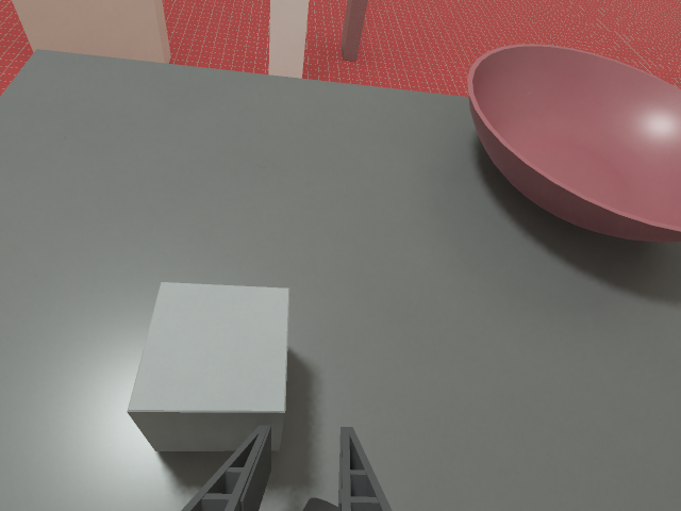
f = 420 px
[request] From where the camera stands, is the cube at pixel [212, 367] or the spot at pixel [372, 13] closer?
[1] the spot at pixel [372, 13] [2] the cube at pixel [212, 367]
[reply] [2]
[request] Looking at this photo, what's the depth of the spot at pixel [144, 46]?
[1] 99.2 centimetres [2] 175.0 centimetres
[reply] [2]
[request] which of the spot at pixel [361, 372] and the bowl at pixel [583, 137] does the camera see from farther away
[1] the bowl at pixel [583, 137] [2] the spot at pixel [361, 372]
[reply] [1]
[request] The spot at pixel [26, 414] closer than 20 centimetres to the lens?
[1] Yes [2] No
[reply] [1]
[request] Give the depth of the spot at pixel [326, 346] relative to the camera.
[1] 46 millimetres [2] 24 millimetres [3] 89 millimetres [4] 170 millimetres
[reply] [4]
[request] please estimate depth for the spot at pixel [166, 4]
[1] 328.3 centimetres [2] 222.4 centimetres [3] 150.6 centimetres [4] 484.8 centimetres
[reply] [2]
